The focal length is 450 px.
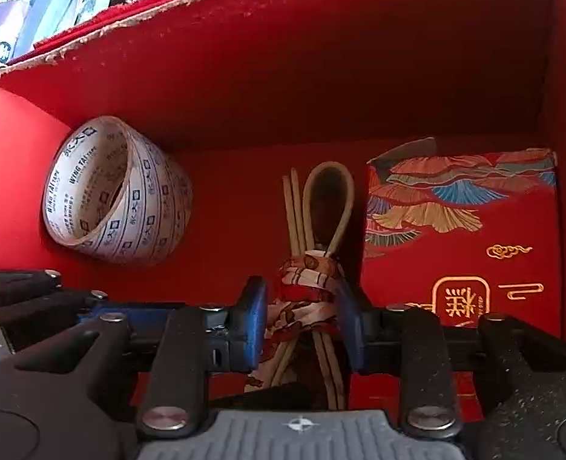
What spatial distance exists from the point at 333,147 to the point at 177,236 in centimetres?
10.8

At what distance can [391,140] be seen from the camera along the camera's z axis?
0.234 metres

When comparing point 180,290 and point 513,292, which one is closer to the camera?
point 513,292

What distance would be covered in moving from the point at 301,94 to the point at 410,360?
155 mm

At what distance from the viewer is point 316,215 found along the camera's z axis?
197 millimetres

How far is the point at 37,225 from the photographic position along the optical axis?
0.257 metres

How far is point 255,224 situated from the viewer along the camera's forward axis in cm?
25.6

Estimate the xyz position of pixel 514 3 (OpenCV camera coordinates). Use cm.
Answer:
(7.7, -7.3, 12.2)

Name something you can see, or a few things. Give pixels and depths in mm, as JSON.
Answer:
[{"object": "red cardboard box", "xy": [423, 38], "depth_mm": 151}]

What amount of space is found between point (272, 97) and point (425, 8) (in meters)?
0.092

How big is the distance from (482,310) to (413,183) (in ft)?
0.194

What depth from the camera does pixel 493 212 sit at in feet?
0.533

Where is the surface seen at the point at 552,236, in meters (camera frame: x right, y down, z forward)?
(0.101, 0.005, 0.148)

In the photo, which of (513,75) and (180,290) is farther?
(180,290)

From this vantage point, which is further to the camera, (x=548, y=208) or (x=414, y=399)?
(x=548, y=208)

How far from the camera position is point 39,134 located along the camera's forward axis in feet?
0.836

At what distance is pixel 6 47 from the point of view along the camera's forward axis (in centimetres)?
46.1

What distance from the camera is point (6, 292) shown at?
0.155 meters
